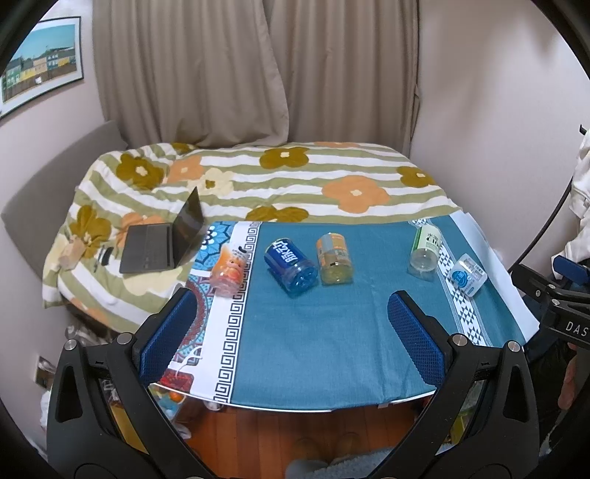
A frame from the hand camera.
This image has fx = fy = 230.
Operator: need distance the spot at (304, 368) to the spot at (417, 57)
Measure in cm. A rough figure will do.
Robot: 175 cm
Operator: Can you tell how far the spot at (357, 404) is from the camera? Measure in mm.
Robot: 239 mm
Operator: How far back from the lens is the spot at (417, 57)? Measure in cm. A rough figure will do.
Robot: 104 cm
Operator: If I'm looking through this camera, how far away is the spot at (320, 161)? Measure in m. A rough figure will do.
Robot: 1.15 m
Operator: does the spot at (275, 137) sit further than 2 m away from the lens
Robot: no
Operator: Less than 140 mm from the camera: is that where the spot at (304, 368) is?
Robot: no
